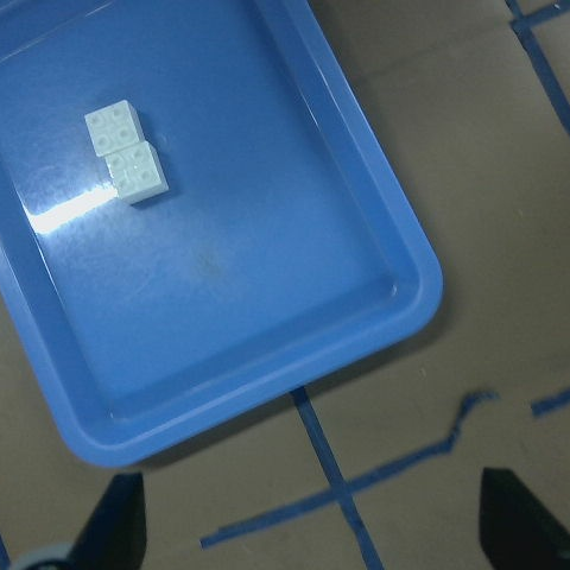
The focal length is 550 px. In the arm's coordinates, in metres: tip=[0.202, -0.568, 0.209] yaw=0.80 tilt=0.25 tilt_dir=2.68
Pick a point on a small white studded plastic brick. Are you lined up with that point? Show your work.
Small white studded plastic brick: pixel (114, 125)
Spot straight below the gripper: (313, 409)
Error right in the image ≈ -0.130 m
Error up in the image ≈ 0.197 m
Image right, in the arm's axes = (cos(yaw), sin(yaw)) = (cos(0.80), sin(0.80)) = (0.697, 0.717)
Image up, in the arm's axes = (-sin(yaw), cos(yaw)) = (-0.717, 0.697)
Move = error right · image right + error up · image up = -0.130 · (0.697, 0.717) + 0.197 · (-0.717, 0.697) = (-0.232, 0.044) m
New position = tip + move = (0.202, -0.568) + (-0.232, 0.044) = (-0.030, -0.524) m
Distance to move = √((-0.232)² + 0.044²) = 0.236 m
Lined up (within 0.02 m)? 0.236 ≥ 0.02, so no
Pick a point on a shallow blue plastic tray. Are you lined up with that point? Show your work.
Shallow blue plastic tray: pixel (177, 309)
Spot straight below the gripper: (313, 409)
Error right in the image ≈ -0.092 m
Error up in the image ≈ 0.071 m
Image right, in the arm's axes = (cos(yaw), sin(yaw)) = (cos(0.80), sin(0.80)) = (0.697, 0.717)
Image up, in the arm's axes = (-sin(yaw), cos(yaw)) = (-0.717, 0.697)
Move = error right · image right + error up · image up = -0.092 · (0.697, 0.717) + 0.071 · (-0.717, 0.697) = (-0.115, -0.016) m
New position = tip + move = (0.202, -0.568) + (-0.115, -0.016) = (0.087, -0.584) m
Distance to move = √((-0.115)² + (-0.016)²) = 0.116 m
Lined up (within 0.02 m)? 0.116 ≥ 0.02, so no
